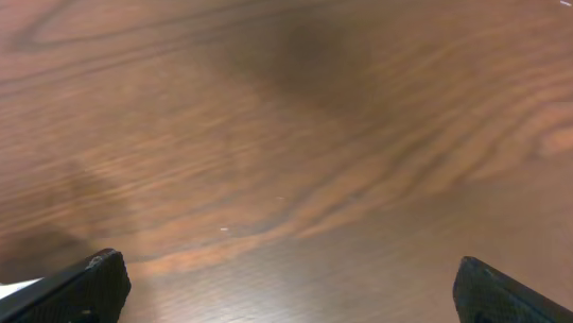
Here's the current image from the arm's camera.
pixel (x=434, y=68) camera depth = 30.6 cm
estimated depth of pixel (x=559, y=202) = 29.1 cm
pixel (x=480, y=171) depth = 29.5 cm
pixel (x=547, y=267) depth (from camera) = 28.5 cm
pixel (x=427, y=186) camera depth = 29.4 cm
